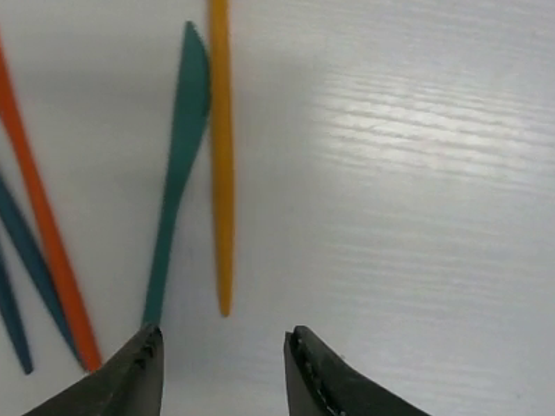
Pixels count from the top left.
Question: Compute the depth of the white table at column 476, row 121 in camera coordinates. Measure in cm. Tell me briefly.
Answer: 22.2 cm or so.

Question: Give the depth of the orange knife at column 21, row 150 relative to the camera. Measure in cm. Tell me briefly.
Answer: Maybe 22.2 cm.

Question: What distance separates the teal knife at column 178, row 150 from the camera, in cm? Tell me briefly.
Answer: It's roughly 22.2 cm from the lens.

Question: Given the spot at pixel column 377, row 400 and the spot at pixel column 296, row 29, return the one closer to the camera. Tell me briefly.
Answer: Closer: the spot at pixel column 377, row 400

Question: distance camera the spot at pixel column 9, row 265
Measure in cm. Tell me briefly.
Answer: About 23.0 cm from the camera.

Question: How far from the camera would you say the yellow fork at column 223, row 150 is, in cm? Tell me briefly.
Answer: The depth is 22.1 cm.

